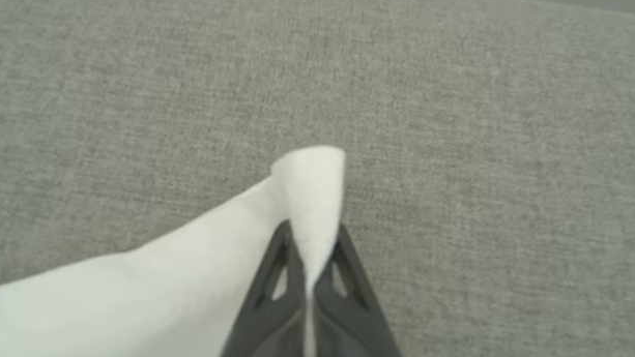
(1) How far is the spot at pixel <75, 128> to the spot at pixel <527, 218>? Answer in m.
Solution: About 0.12 m
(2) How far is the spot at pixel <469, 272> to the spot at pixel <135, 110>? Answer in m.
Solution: About 0.09 m
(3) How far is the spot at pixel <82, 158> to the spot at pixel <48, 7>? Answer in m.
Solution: About 0.06 m
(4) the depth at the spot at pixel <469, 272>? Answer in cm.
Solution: About 12 cm
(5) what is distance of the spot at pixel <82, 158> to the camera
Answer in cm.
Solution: About 12 cm
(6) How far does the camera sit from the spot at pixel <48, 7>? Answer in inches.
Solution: About 6 in
